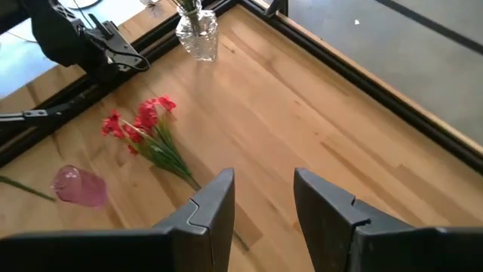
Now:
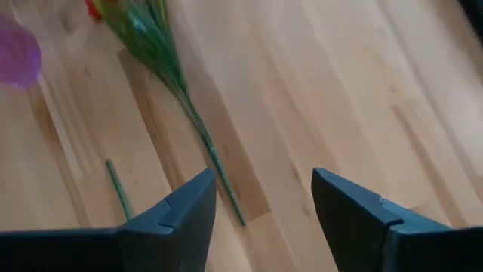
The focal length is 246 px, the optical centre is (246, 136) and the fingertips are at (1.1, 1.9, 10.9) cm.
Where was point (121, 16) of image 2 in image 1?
[147, 148]
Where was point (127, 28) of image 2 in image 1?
[152, 153]
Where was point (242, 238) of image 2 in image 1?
[249, 259]
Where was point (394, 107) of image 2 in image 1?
[321, 143]
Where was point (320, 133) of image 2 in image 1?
[279, 174]
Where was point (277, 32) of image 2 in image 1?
[234, 124]
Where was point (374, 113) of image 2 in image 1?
[309, 151]
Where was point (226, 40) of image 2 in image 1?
[206, 139]
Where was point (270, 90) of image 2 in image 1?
[240, 159]
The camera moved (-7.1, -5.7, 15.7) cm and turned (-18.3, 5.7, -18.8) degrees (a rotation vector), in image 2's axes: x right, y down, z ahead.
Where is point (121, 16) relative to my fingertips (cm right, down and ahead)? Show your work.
In image 1: (147, 148)
Lens distortion: small, but the parallax is too slight for a reliable depth
Estimated depth ≈ 25.6 cm
Right of the camera ≈ -13.2 cm
Down from the camera ≈ -12.6 cm
From the fingertips = (right, down, depth) - fingertips = (-13.2, -12.6, 25.6) - (1.1, 1.9, 10.9) = (-14.3, -14.5, 14.7) cm
Between the fingers? no
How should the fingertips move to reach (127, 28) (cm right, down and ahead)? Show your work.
In image 1: (152, 153)
Lens distortion: small
Without the rotation = (152, 153) rotated by (18.3, -5.7, 18.8) degrees = (130, 34)
Disparity in y = 34 - 28 = 6 px, too small to triangulate
Estimated depth ≈ 26.0 cm
Right of the camera = (x - centre x) * depth / focal length = (127 - 246) * 26.0 / 246 = -12.6 cm
Down from the camera = (y - centre y) * depth / focal length = (28 - 136) * 26.0 / 246 = -11.4 cm
From the fingertips = (right, down, depth) - fingertips = (-12.6, -11.4, 26.0) - (1.1, 1.9, 10.9) = (-13.7, -13.3, 15.1) cm
Between the fingers? no
